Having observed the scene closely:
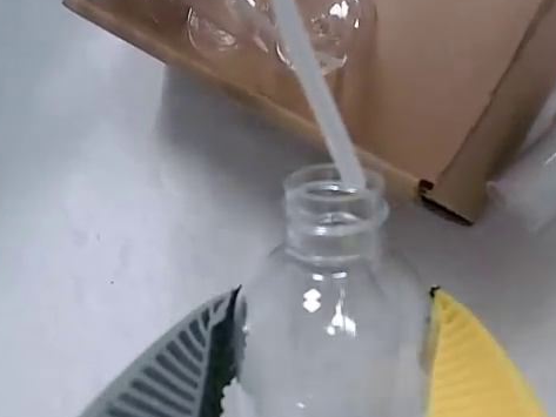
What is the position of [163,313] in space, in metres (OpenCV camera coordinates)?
(-0.048, 0.044, 0.227)

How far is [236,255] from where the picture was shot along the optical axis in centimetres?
20.9

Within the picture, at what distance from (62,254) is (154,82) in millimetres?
99

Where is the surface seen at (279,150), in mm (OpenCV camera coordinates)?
(1, -22, 205)

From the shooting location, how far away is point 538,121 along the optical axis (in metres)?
0.150

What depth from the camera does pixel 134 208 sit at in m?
0.247

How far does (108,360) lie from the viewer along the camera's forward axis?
0.796ft

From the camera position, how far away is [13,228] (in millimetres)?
304

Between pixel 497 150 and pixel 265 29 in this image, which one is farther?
pixel 265 29

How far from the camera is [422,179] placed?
0.437 feet

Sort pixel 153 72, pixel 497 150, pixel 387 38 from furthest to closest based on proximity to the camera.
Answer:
pixel 153 72, pixel 387 38, pixel 497 150

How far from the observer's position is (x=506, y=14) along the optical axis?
169mm

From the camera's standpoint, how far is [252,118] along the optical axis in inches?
8.48

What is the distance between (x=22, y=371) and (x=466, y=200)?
245mm

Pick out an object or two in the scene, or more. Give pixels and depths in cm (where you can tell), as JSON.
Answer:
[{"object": "cardboard box", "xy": [457, 52], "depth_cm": 17.6}, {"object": "thin dip tube", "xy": [303, 74]}]

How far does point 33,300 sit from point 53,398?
0.174 ft

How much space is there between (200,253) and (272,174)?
46 mm

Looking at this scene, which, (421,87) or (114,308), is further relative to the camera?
(114,308)
